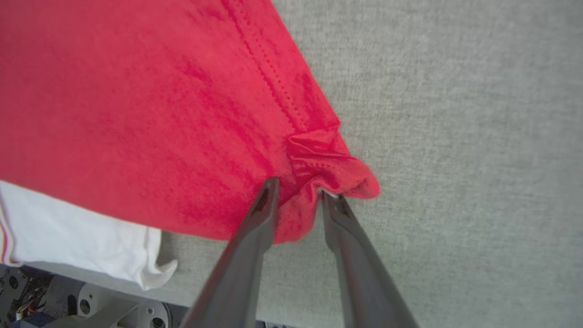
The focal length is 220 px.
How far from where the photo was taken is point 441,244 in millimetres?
100

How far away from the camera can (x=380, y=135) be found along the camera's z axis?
0.313 feet

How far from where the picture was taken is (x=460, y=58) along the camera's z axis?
8.7cm

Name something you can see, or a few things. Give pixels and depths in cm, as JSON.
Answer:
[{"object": "garment", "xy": [137, 114], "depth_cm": 9.7}]

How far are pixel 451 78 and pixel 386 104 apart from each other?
1.07 inches

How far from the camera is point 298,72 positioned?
0.292 ft

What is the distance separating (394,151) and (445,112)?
25 millimetres

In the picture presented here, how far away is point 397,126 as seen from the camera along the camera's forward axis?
0.094 metres

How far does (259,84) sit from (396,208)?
0.080m

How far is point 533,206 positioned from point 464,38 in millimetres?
78

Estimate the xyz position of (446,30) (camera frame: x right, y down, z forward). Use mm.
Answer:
(61, -52, 85)

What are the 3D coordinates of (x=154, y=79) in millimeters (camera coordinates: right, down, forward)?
(-58, -35, 93)

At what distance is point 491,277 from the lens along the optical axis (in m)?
0.100

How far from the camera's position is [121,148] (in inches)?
3.99

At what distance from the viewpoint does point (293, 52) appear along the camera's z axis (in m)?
0.088

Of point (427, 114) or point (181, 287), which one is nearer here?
point (427, 114)

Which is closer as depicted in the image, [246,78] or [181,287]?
[246,78]
